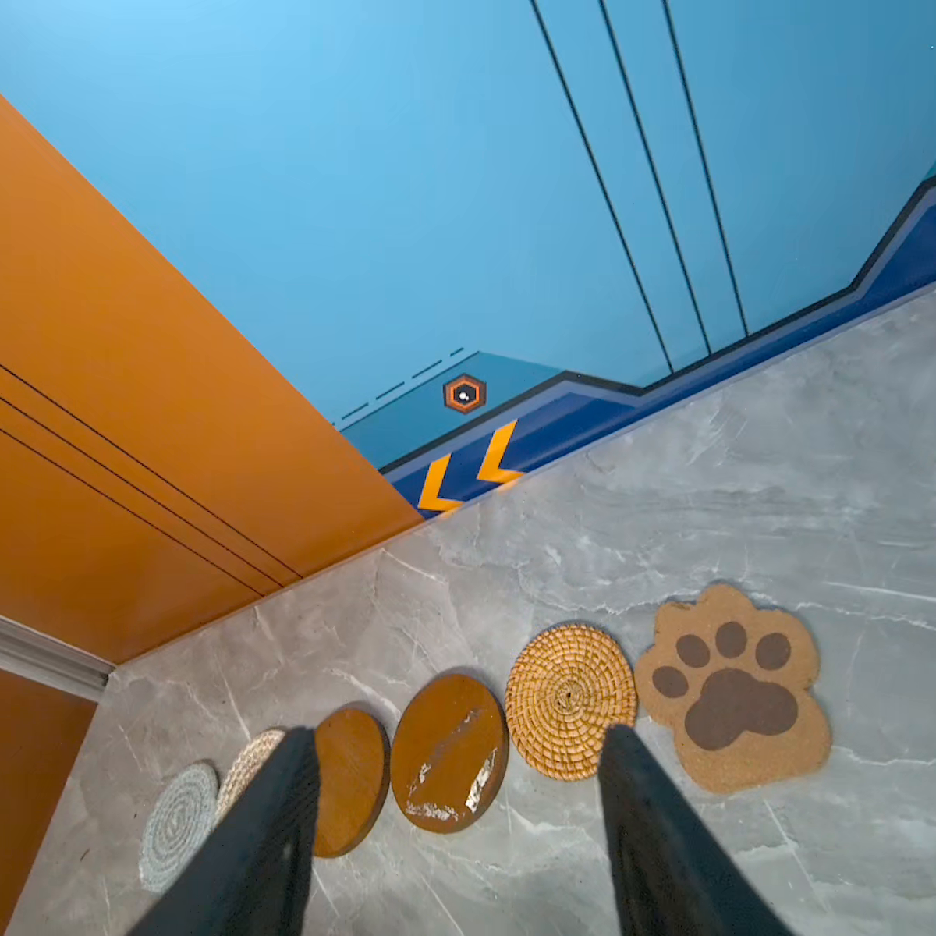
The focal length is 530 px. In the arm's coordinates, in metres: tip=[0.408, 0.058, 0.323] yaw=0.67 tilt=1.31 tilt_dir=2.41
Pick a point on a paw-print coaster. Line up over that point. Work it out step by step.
Paw-print coaster: at (727, 671)
Where the gripper would land: (765, 927)
Offset right in the image ≈ 0.025 m (measured in the arm's xy plane; from this camera angle, the point appears left of the landing spot)
Offset up in the image ≈ 0.123 m
Image right, in the arm's axes = (cos(yaw), sin(yaw)) = (cos(0.67), sin(0.67)) = (0.784, 0.621)
Image up, in the arm's axes = (-sin(yaw), cos(yaw)) = (-0.621, 0.784)
Move = offset right × image right + offset up × image up = 0.025 × (0.784, 0.621) + 0.123 × (-0.621, 0.784) = (-0.057, 0.112) m
Goal = tip + move = (0.408, 0.058) + (-0.057, 0.112) = (0.351, 0.170) m
Distance to move = √((-0.057)² + 0.112²) = 0.126 m
Lined up to begin with (within 0.02 m)? 0.126 ≥ 0.02, so no
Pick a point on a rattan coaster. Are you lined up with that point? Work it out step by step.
Rattan coaster: at (571, 687)
Where the gripper would land: (765, 927)
Offset right in the image ≈ -0.087 m
Offset up in the image ≈ 0.138 m
Image right, in the arm's axes = (cos(yaw), sin(yaw)) = (cos(0.67), sin(0.67)) = (0.784, 0.621)
Image up, in the arm's axes = (-sin(yaw), cos(yaw)) = (-0.621, 0.784)
Move = offset right × image right + offset up × image up = -0.087 × (0.784, 0.621) + 0.138 × (-0.621, 0.784) = (-0.154, 0.054) m
Goal = tip + move = (0.408, 0.058) + (-0.154, 0.054) = (0.254, 0.112) m
Distance to move = √((-0.154)² + 0.054²) = 0.163 m
Lined up (within 0.02 m)? 0.163 ≥ 0.02, so no
